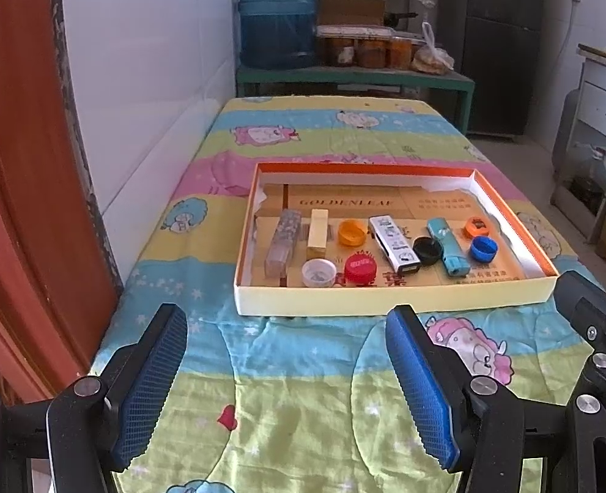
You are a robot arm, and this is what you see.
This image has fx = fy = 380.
checking depth order, point (414, 0) or point (112, 183) nearer the camera? point (112, 183)
point (486, 114) or point (320, 490) nearer to camera point (320, 490)
Distance from point (103, 187) to point (112, 183) (m)? Leave out the unit. 0.017
Tell me if point (456, 30) is nearer to the camera than 4m. Return a boolean. true
Is point (103, 187) nearer the camera than point (295, 284), or is it the reverse? point (103, 187)
Could you tell me how far apart point (414, 0) and point (486, 114) really are (m)? Leave out the unit. 0.854
Between point (320, 490) and point (456, 30), what's the distance (m)? Leave out the unit. 2.312
